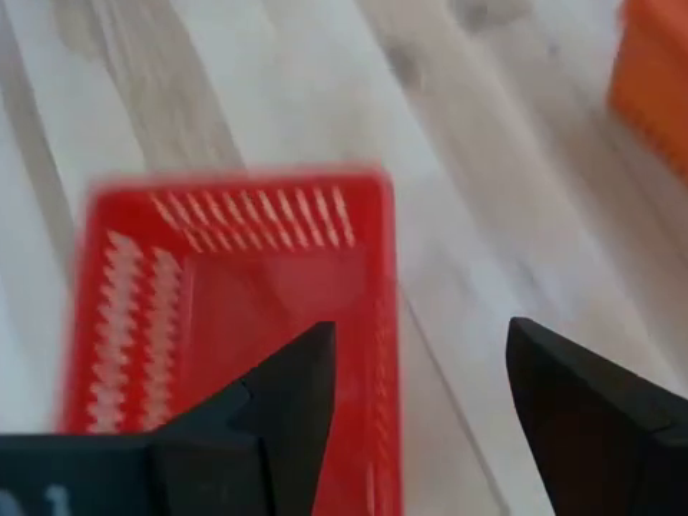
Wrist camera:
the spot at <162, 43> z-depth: 27 centimetres
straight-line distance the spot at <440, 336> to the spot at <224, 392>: 15 centimetres
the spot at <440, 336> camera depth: 21 centimetres
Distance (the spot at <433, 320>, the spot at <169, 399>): 12 centimetres
